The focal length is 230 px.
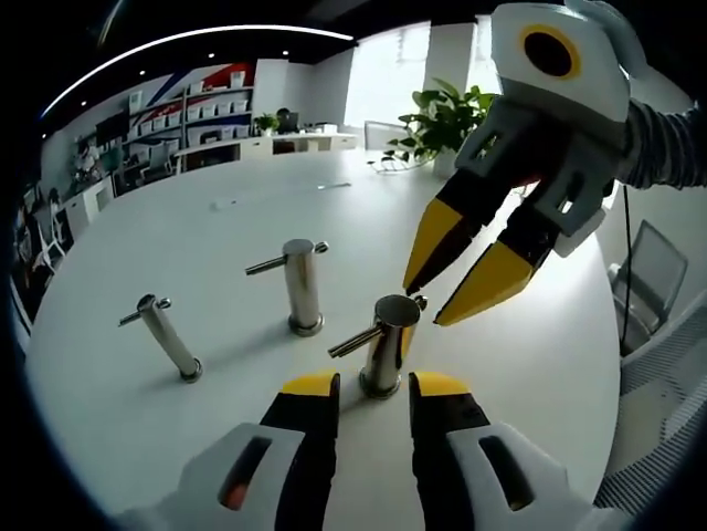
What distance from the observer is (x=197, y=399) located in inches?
3.92

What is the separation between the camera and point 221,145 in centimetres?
213.7

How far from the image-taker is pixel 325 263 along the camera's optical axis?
235mm

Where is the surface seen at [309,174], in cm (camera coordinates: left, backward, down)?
(15.6, -56.3, -25.2)

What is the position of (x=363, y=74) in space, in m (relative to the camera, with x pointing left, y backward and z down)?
(0.096, -2.981, -3.360)

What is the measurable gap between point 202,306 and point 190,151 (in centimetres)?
300.3

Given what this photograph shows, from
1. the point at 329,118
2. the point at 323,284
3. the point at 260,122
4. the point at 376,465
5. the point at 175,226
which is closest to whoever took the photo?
the point at 376,465

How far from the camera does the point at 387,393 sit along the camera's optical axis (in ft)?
0.409

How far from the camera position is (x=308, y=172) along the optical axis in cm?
58.8

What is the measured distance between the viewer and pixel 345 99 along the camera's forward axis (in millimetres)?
3504

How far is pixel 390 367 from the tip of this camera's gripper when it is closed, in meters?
0.014

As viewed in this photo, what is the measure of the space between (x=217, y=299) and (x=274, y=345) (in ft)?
0.253

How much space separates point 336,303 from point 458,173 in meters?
0.134

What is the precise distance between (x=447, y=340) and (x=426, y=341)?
18mm

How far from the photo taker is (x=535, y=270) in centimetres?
8.4

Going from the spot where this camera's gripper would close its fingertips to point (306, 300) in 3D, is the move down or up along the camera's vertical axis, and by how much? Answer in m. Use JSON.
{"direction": "up", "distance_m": 0.040}

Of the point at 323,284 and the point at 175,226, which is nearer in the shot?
the point at 323,284

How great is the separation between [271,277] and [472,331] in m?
0.186

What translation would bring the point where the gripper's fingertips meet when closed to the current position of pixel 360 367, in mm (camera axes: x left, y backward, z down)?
(9, -28, 4)

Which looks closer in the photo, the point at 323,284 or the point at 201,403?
the point at 201,403

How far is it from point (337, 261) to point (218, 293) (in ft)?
0.406

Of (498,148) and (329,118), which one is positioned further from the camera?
(329,118)

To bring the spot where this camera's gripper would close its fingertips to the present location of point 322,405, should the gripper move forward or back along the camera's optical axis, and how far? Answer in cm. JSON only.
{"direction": "back", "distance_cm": 4.3}

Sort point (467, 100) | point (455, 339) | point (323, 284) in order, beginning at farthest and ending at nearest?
1. point (467, 100)
2. point (323, 284)
3. point (455, 339)

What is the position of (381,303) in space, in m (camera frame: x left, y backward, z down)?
(-0.005, -0.100, 0.014)

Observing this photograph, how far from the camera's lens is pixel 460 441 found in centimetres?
5.3

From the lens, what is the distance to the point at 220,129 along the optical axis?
10.664ft
